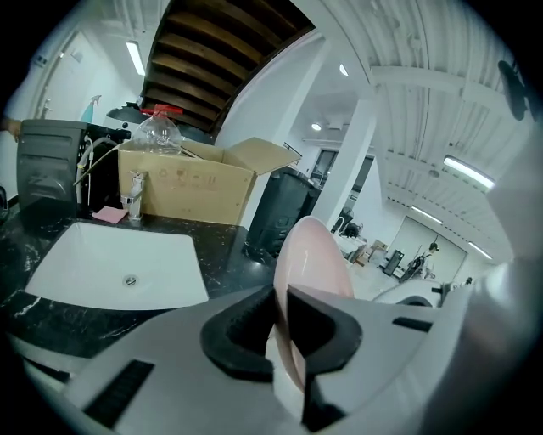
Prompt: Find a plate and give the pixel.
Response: (311,254)

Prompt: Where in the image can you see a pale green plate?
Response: no pale green plate in view

